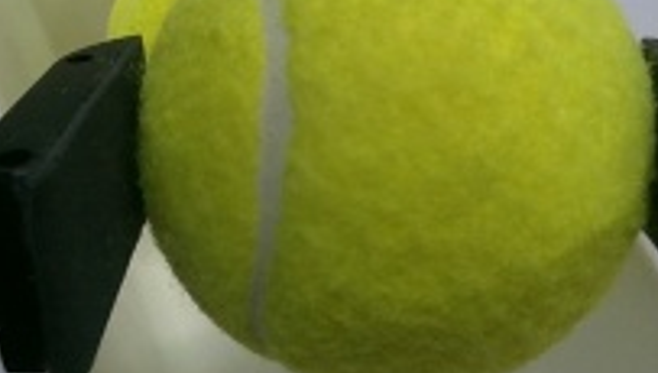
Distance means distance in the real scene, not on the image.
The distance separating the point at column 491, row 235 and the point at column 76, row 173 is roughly 5 cm.
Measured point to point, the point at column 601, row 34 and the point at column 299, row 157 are 4 cm apart.
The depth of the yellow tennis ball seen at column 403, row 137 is 8 cm.
